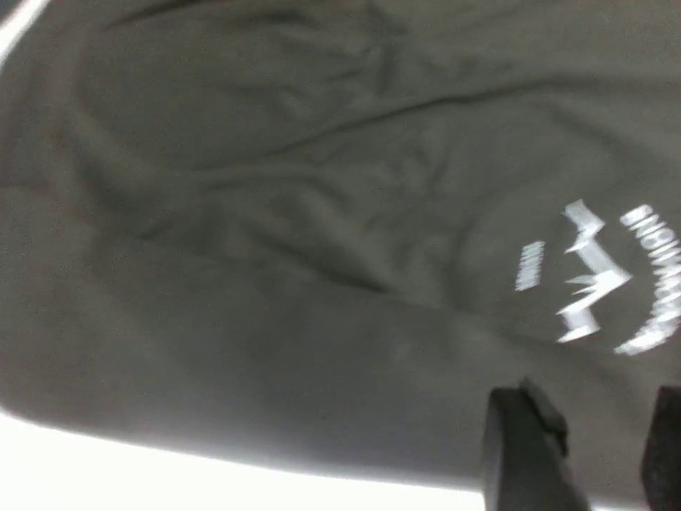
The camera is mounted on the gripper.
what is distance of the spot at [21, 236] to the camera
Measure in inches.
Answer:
approx. 16.7 in
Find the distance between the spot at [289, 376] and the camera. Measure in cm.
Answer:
approx. 33.8 cm
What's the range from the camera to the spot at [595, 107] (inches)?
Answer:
approx. 15.0 in
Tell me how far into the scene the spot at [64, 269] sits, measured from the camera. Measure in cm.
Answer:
approx. 40.4 cm
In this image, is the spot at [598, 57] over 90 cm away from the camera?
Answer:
no
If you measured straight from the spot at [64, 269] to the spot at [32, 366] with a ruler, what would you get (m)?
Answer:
approx. 0.062 m
